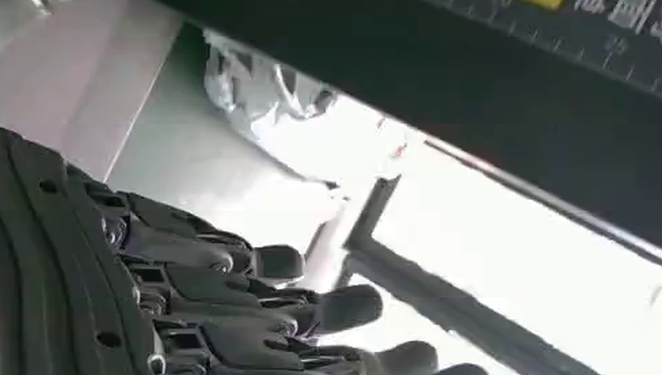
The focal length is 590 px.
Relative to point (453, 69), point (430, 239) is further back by 2.31 m.
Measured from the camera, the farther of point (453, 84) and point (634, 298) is point (634, 298).
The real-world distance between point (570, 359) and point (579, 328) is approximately 0.13 m.
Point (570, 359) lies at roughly 2.24 m from the camera.
